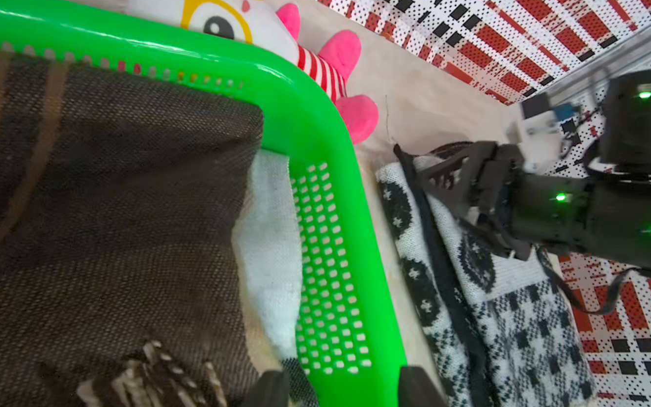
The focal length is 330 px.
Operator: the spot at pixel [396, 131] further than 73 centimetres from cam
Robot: No.
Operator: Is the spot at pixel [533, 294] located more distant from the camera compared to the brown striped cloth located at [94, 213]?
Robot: Yes.
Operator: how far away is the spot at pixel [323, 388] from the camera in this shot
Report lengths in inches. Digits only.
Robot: 8.2
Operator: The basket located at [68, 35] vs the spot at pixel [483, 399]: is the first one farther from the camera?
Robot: No.
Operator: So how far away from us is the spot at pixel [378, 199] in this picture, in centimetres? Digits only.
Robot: 36.3
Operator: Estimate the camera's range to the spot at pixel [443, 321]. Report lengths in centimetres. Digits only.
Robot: 32.2
